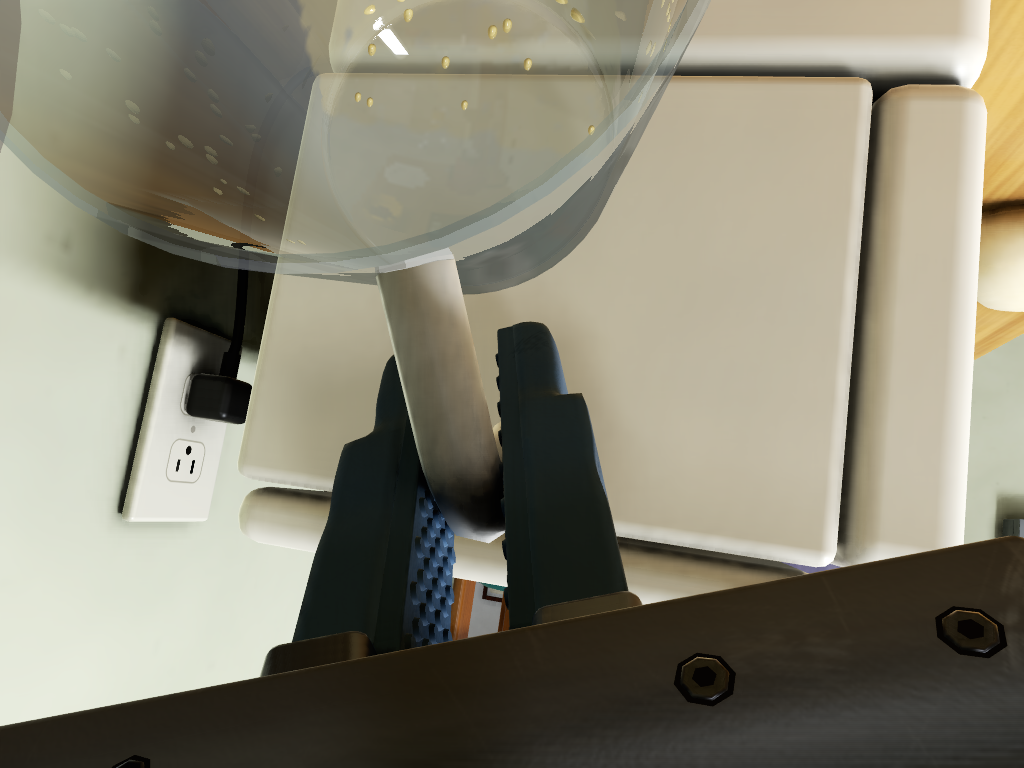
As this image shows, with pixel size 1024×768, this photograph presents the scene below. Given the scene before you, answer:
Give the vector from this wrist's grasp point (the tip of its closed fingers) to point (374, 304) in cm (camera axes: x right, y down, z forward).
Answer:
(-4.8, -3.0, 14.5)

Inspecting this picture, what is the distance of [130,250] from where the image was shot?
39.6 cm

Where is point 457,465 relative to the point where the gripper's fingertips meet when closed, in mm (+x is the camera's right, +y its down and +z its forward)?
(-1, 13, -47)

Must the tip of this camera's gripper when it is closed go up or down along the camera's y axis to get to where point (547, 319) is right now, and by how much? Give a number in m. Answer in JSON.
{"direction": "up", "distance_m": 0.023}

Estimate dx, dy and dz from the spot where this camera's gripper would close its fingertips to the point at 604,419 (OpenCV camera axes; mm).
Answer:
(41, 15, 117)

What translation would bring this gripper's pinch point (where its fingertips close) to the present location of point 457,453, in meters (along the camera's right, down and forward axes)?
(-0.001, 0.012, -0.047)

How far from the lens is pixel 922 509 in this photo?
24.3 cm

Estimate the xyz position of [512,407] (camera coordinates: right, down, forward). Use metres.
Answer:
(0.000, 0.004, 0.123)

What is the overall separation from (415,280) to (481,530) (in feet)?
0.132

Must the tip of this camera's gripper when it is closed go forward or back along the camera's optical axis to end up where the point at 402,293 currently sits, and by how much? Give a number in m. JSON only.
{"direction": "back", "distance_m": 0.050}

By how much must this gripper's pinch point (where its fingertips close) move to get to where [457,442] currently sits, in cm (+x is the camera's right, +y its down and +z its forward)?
(-0.1, 1.0, -4.7)

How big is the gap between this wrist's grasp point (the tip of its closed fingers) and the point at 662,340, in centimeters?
13.3

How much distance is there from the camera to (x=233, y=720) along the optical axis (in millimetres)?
67

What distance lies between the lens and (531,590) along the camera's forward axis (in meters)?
0.089

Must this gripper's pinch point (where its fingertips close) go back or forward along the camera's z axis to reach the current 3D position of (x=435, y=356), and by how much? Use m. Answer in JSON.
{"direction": "back", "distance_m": 0.049}

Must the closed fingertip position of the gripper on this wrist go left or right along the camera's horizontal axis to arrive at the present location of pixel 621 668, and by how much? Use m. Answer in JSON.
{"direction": "right", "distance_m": 0.016}

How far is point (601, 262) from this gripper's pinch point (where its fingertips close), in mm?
141

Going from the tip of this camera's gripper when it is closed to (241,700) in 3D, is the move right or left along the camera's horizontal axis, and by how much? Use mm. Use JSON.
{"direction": "left", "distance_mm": 18}
